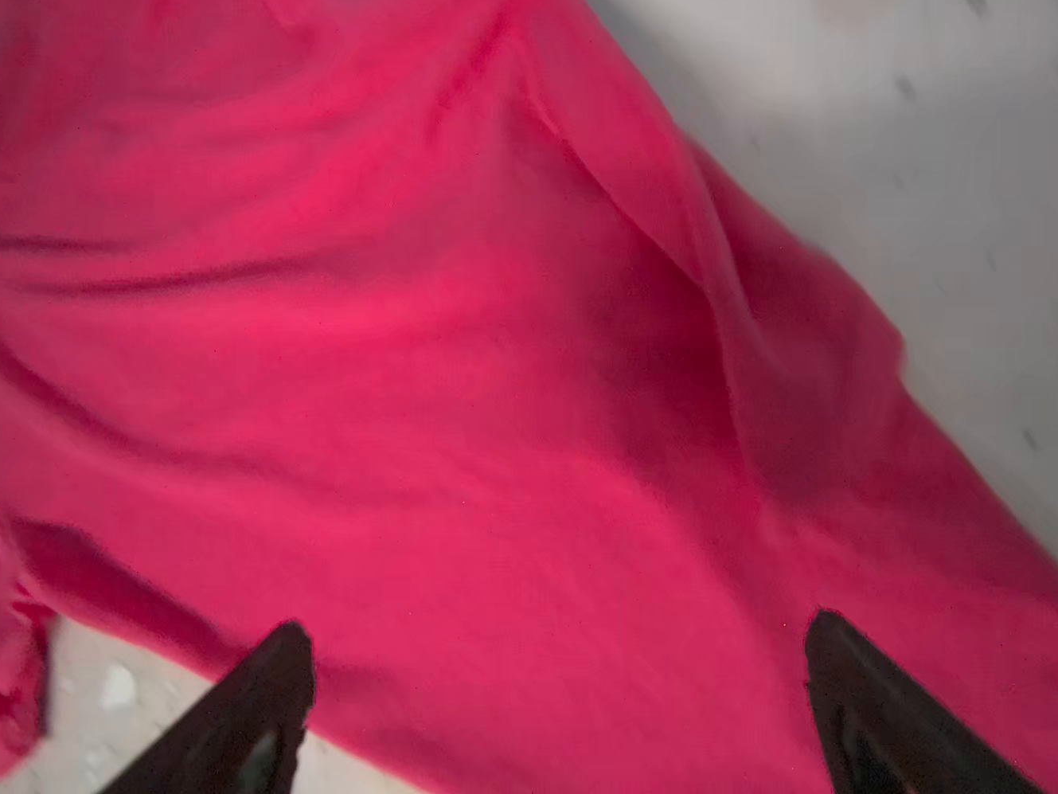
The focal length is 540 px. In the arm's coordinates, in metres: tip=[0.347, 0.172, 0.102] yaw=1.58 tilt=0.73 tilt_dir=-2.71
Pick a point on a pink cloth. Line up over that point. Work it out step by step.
Pink cloth: pixel (327, 324)
Going straight down, the gripper lands at: (635, 548)
Offset right in the picture ≈ -0.126 m
Offset up in the picture ≈ 0.078 m
Picture right, in the arm's axes = (cos(yaw), sin(yaw)) = (cos(1.58), sin(1.58)) = (-0.009, 1.000)
Picture up, in the arm's axes = (-sin(yaw), cos(yaw)) = (-1.000, -0.009)
Move = offset right × picture right + offset up × picture up = -0.126 × (-0.009, 1.000) + 0.078 × (-1.000, -0.009) = (-0.077, -0.127) m
New position = tip + move = (0.347, 0.172) + (-0.077, -0.127) = (0.270, 0.045) m
Length of the move = √((-0.077)² + (-0.127)²) = 0.149 m
Lined up before the move (within 0.02 m)? 0.149 ≥ 0.02, so no
